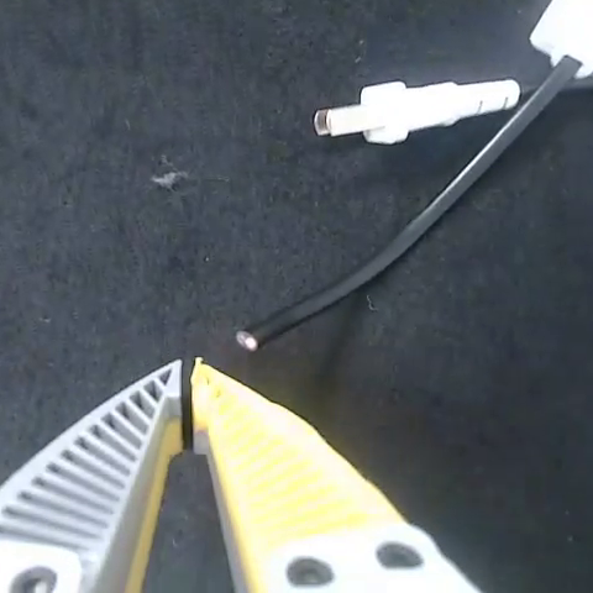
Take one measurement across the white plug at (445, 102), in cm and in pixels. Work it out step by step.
Real span ~ 5.4 cm
Edges: (316, 127), (520, 89)
Span in the image = sqrt((520 - 316)**2 + (127 - 89)**2) = 208 px
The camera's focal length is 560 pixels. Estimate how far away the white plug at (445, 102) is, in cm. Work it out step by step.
Distance from the camera = focal length * real span / span in the image = 560 * 5.4 / 208 = 14.5 cm
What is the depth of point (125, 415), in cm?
11.2
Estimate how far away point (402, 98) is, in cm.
14.6
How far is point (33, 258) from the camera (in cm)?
16.1
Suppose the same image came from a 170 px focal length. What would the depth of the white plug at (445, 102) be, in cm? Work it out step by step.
Distance from the camera = focal length * real span / span in the image = 170 * 5.4 / 208 = 4.4 cm
